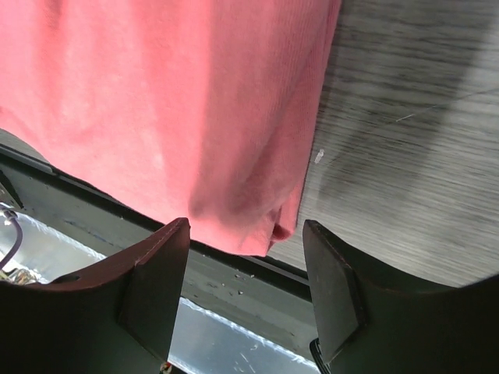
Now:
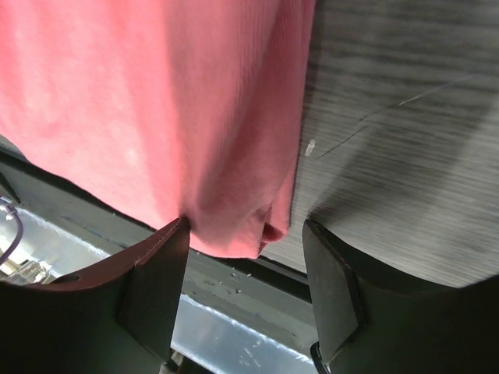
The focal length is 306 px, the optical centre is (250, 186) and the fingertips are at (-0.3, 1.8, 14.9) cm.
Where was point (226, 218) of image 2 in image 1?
[247, 216]
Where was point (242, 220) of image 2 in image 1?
[259, 219]
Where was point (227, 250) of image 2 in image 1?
[240, 247]
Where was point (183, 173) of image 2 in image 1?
[200, 179]
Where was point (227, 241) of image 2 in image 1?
[242, 238]
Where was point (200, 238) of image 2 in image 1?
[215, 235]
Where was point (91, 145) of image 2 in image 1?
[121, 150]
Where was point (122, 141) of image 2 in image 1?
[152, 147]
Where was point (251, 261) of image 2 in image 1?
[253, 262]
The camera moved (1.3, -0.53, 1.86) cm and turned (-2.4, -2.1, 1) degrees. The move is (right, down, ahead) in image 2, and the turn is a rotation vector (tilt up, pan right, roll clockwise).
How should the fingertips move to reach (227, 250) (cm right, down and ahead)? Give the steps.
Same point in image 1: (240, 247)
Lens distortion: small
Corrected for the turn = (240, 247) rotated by (2.4, 2.1, -1) degrees = (252, 234)
Disparity in x = 252 − 227 = 25 px
Pixels from centre = 252 − 250 = 2 px
Depth = (focal length × move right − pixels from centre × move ahead) ÷ disparity = (306 × 1.3 − 2 × 1.86) ÷ 25 = (397.8 − 3.72) ÷ 25 = 394.08 ÷ 25 = 15.8 cm
Right of the camera = (x − centre x) × depth ÷ focal length = (227 − 250) × 15.8 ÷ 306 = -1.2 cm
Down from the camera = (y − centre y) × depth ÷ focal length = (250 − 186) × 15.8 ÷ 306 = 3.3 cm
Offset = (right, down, depth) − fingertips = (-1.2, 3.3, 15.8) − (-0.3, 1.8, 14.9) = (-0.9, 1.5, 0.9) cm
If I closed now, would that point be between the fingertips? maybe
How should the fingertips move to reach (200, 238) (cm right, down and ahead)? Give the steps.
Same point in image 1: (215, 235)
Lens distortion: small
Corrected for the turn = (215, 235) rotated by (2.4, 2.1, -1) degrees = (227, 222)
Disparity in x = 227 − 200 = 27 px
Pixels from centre = 227 − 250 = -23 px
Depth = (focal length × move right − pixels from centre × move ahead) ÷ disparity = (306 × 1.3 − (-23) × 1.86) ÷ 27 = (397.8 − (-42.78)) ÷ 27 = 440.58 ÷ 27 = 16.3 cm
Right of the camera = (x − centre x) × depth ÷ focal length = (200 − 250) × 16.3 ÷ 306 = -2.7 cm
Down from the camera = (y − centre y) × depth ÷ focal length = (238 − 186) × 16.3 ÷ 306 = 2.8 cm
Offset = (right, down, depth) − fingertips = (-2.7, 2.8, 16.3) − (-0.3, 1.8, 14.9) = (-2.4, 1.0, 1.4) cm
If I closed now, would that point be between the fingertips? maybe
